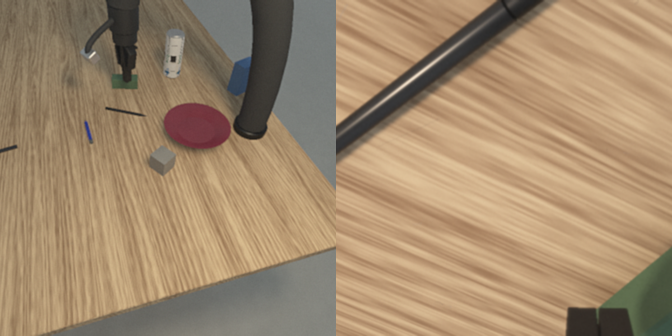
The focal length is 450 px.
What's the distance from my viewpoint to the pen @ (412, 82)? 0.142m
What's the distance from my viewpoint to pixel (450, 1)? 0.137m
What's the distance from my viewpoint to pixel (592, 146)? 0.150m
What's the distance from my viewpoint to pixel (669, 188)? 0.152m
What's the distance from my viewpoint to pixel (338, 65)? 0.153m
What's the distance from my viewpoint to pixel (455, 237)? 0.176m
